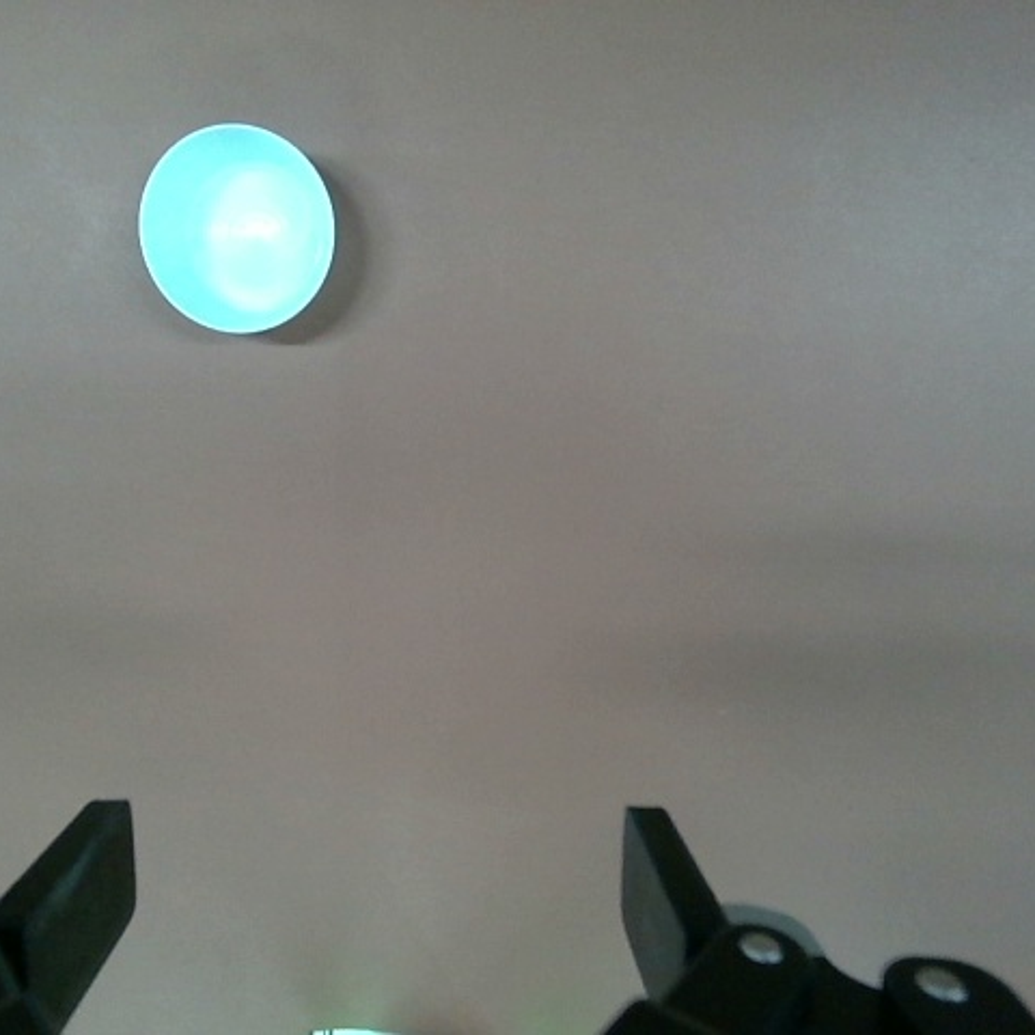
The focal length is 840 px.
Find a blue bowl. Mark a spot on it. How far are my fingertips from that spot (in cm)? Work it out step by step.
Where the fingertips would meet: pixel (386, 824), depth ≈ 16.4 cm
Blue bowl: pixel (236, 231), depth ≈ 53.7 cm
Forward = object depth - fingertip depth = 53.7 - 16.4 = 37.3 cm
Right of the fingertips ≈ -12.1 cm
Down from the fingertips ≈ -24.6 cm
Distance = √(forward² + right² + down²) = √(37.3² + (-12.1)² + (-24.6)²) = 46.3 cm
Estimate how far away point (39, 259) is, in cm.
55.4
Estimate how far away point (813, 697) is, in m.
0.58
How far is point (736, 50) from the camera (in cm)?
49.9
